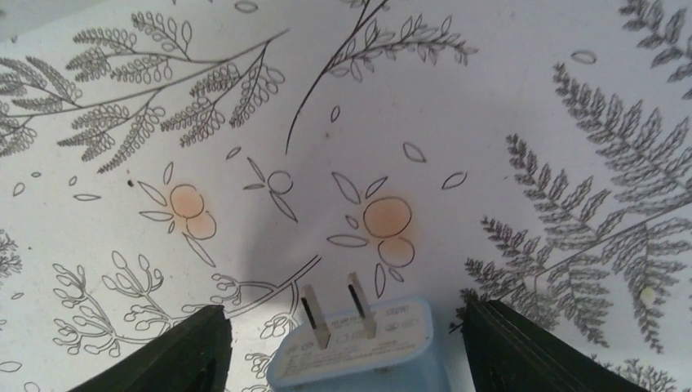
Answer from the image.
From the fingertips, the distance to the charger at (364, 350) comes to 14 millimeters.
